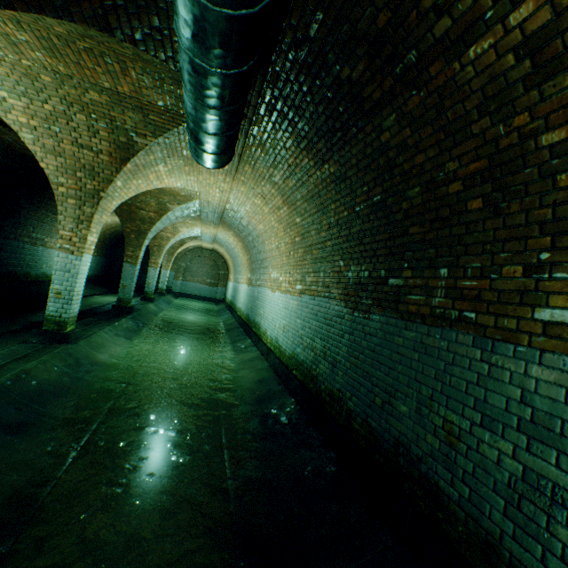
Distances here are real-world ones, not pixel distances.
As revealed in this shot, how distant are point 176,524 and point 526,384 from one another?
3.17 m

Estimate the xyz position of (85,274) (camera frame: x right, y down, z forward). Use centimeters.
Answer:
(-431, -20, 618)

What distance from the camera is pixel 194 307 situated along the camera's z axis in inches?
821

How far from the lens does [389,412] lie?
3037 millimetres

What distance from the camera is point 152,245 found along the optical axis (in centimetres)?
1518

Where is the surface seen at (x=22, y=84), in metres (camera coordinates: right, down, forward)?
(-4.00, -3.05, 4.35)

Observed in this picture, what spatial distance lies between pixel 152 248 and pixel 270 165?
1192 cm

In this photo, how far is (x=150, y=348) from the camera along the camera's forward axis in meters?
7.88

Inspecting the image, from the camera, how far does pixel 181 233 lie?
1534 cm

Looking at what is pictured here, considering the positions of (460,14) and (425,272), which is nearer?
(460,14)

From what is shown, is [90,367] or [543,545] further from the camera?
[90,367]

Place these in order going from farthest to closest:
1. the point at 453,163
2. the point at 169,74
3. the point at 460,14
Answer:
the point at 169,74
the point at 453,163
the point at 460,14

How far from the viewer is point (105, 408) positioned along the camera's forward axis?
426cm

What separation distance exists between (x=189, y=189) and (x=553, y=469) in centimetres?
912

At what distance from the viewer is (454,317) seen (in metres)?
2.45

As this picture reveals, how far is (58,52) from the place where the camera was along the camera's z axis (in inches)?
145

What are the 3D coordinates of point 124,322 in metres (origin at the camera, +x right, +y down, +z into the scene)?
(-5.15, 1.25, 9.19)

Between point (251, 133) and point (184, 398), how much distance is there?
4932 mm

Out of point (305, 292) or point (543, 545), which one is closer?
point (543, 545)

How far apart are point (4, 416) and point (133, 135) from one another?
4.57m

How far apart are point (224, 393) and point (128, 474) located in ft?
8.26

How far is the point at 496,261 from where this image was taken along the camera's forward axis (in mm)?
2152

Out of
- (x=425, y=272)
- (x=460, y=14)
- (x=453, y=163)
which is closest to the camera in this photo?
(x=460, y=14)
